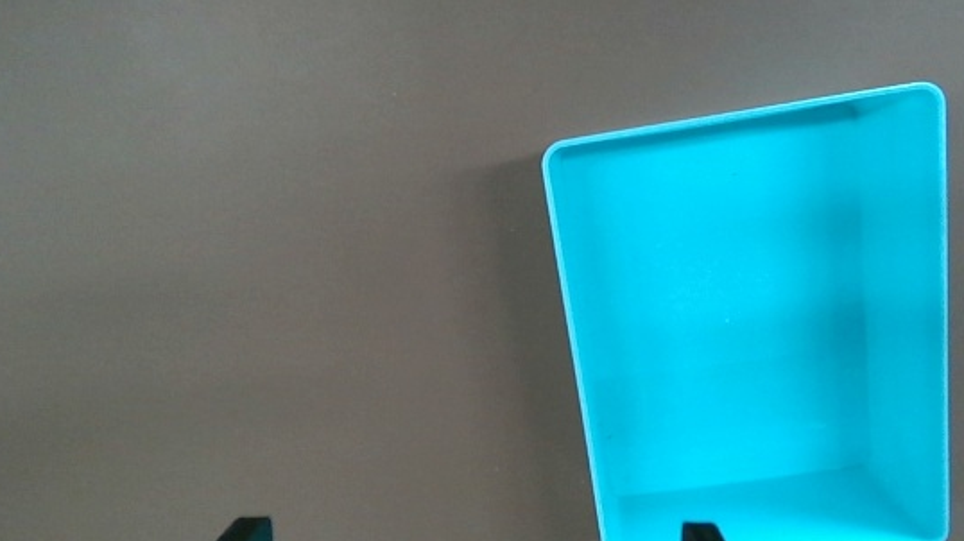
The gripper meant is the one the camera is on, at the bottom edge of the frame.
- wrist image vertical delta from the gripper axis to the turquoise bin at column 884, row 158: 0.111 m up
- sideways alignment to the turquoise bin: 0.263 m right
- tool tip to the turquoise bin along axis: 0.333 m
